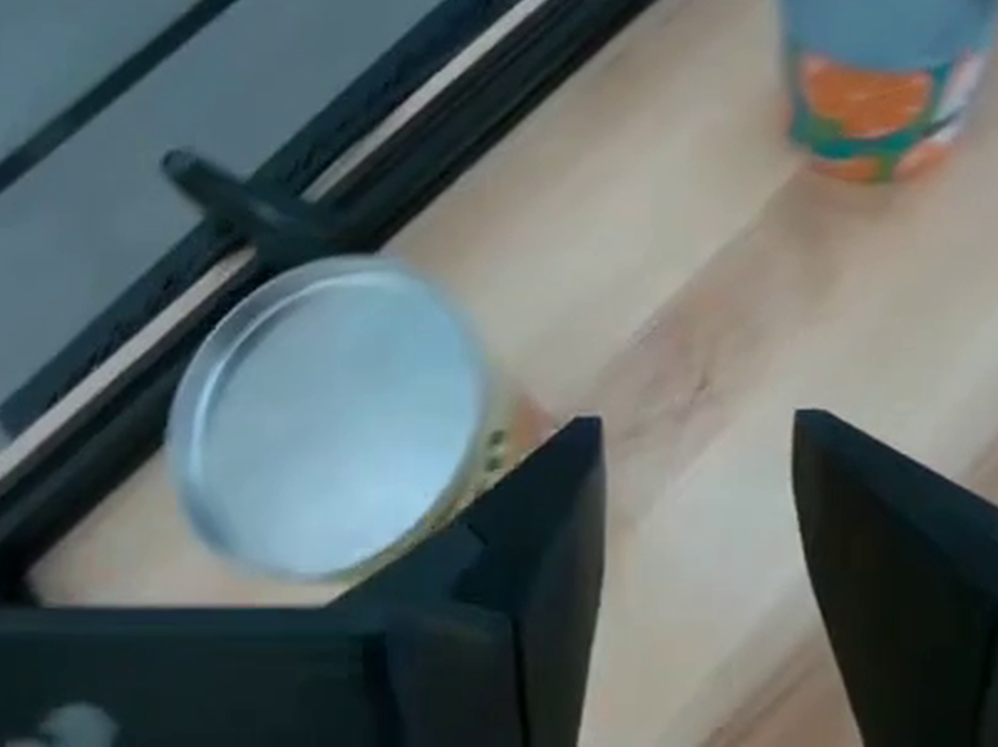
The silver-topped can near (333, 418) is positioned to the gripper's left.
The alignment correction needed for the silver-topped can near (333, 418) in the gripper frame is 7.5 centimeters left and 2.9 centimeters down.
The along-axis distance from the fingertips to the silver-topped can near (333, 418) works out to 6.4 centimeters.
